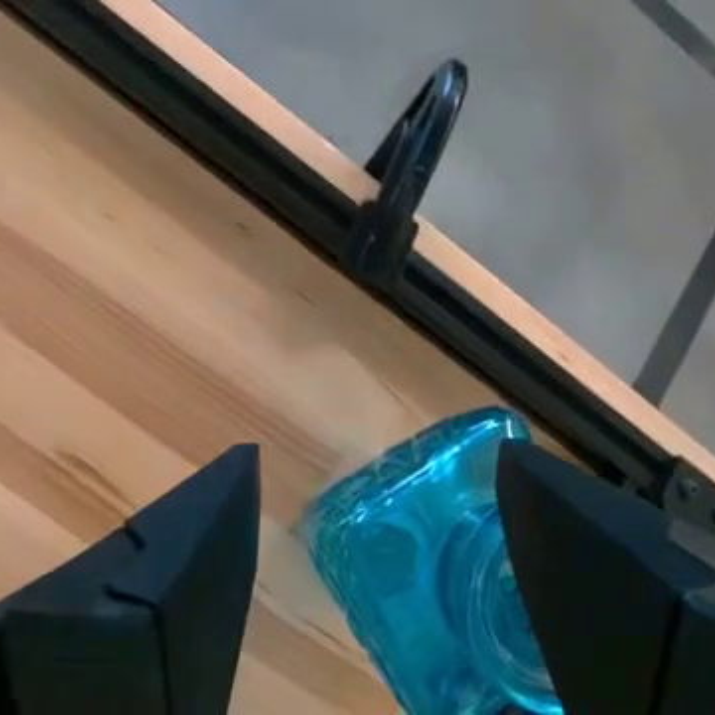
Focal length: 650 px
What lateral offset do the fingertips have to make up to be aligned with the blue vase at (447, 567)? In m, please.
0.02 metres to the right
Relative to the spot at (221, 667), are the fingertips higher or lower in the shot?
higher
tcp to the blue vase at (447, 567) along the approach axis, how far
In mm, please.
47 millimetres
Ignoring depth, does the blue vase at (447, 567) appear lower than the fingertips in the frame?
yes
